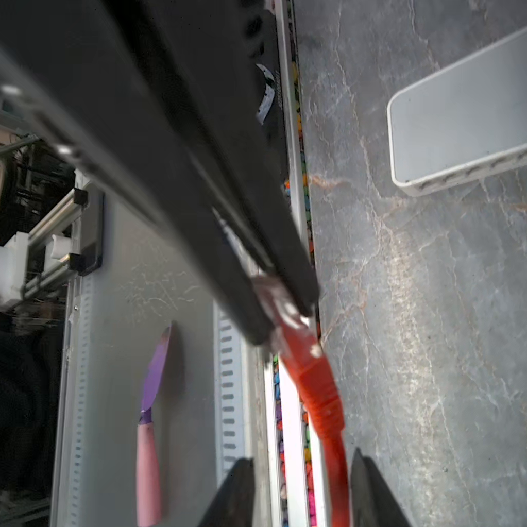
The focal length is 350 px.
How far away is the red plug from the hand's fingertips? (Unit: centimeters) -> 4 centimetres.
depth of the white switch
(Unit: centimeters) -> 21 centimetres.
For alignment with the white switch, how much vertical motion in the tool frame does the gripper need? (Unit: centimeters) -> 8 centimetres up.
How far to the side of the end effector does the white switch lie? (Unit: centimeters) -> 11 centimetres right.
